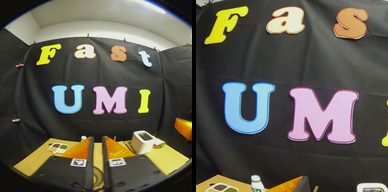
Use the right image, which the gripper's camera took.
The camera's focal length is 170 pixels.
### farther from camera: the small bottle at pixel (256, 184) or the surface at (383, 68)? Answer in a sentence.
The surface at (383, 68) is more distant.

### Please determine whether the surface at (360, 148) is closer to the camera than the surface at (262, 13).
Yes.

### Range to the surface at (367, 2)? Tell me briefly.
Maybe 97.6 cm.

